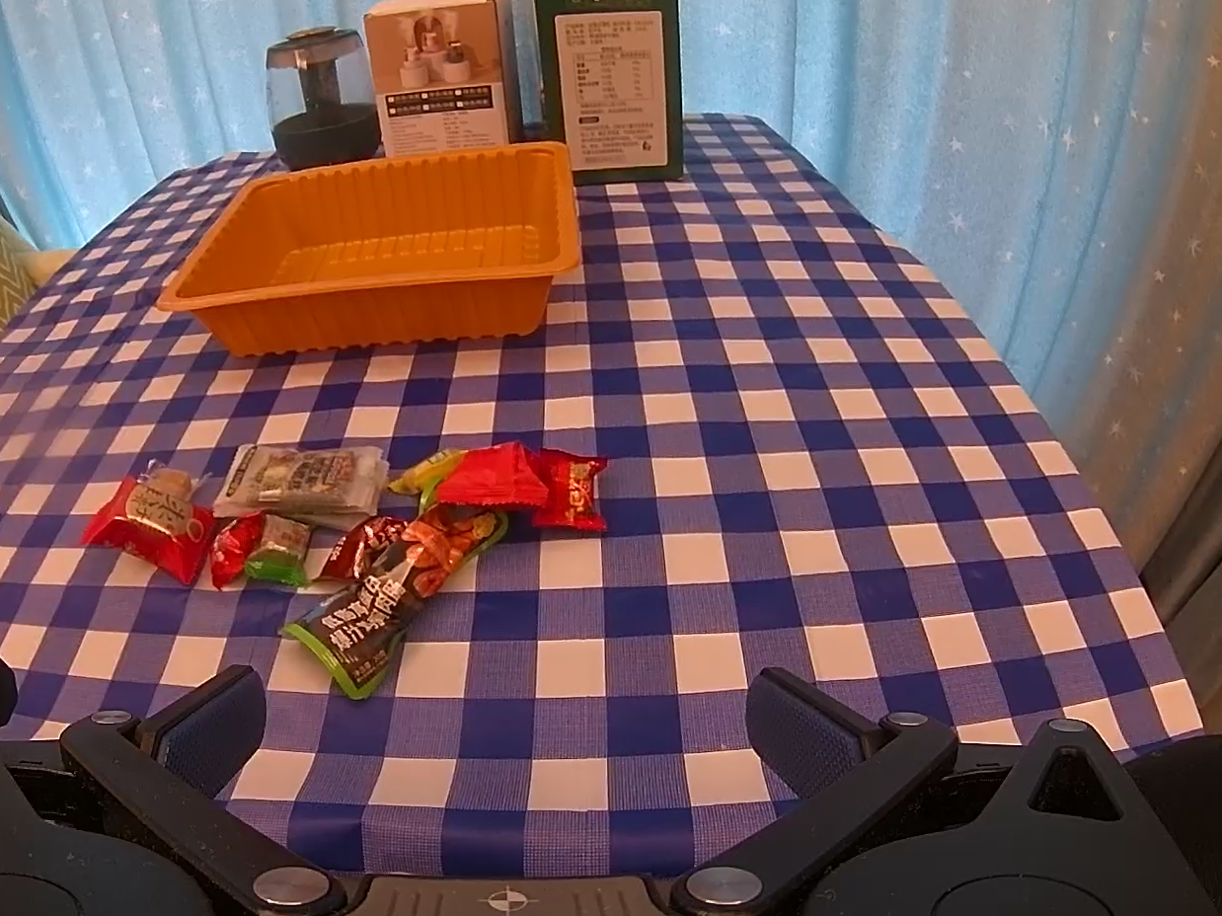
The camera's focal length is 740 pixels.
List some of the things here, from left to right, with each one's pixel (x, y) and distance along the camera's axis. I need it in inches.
red snack packet: [152, 516], 13.3 in
red snack packet: [232, 545], 13.2 in
green snack packet: [278, 558], 13.1 in
clear plastic snack packet: [342, 487], 14.0 in
red snack packet: [353, 557], 13.0 in
green snack packet: [358, 632], 11.6 in
orange plastic basket: [469, 244], 22.4 in
red snack packet: [500, 476], 13.0 in
red snack packet: [570, 479], 13.6 in

